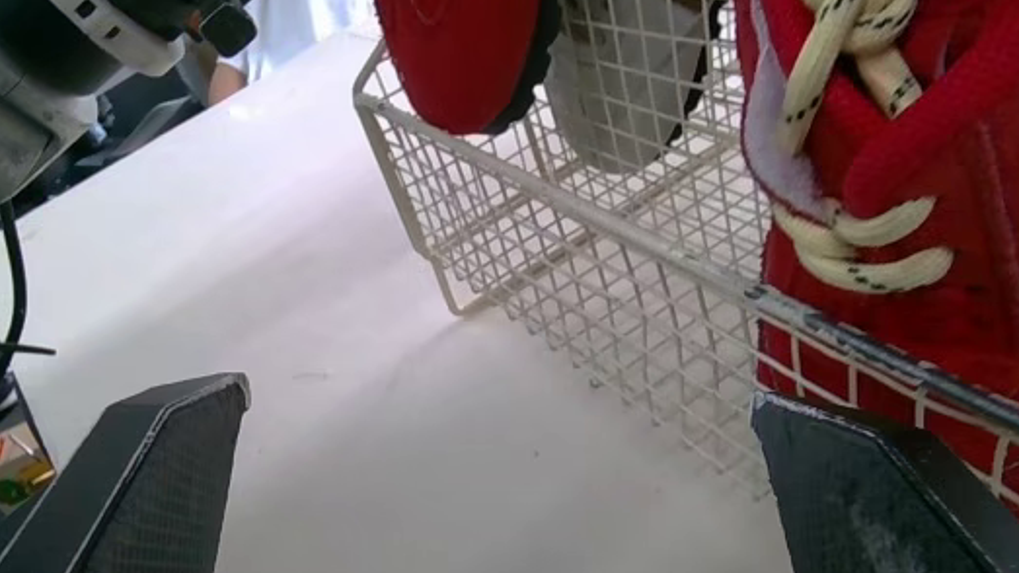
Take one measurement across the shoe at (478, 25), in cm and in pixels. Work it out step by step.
Actual size ≈ 5.7 cm
Endpoints: (382, 25), (558, 25)
Size in pixels = 558 - 382 = 176 px
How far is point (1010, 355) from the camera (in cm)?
10.9
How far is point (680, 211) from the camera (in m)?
0.335
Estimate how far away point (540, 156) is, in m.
0.335
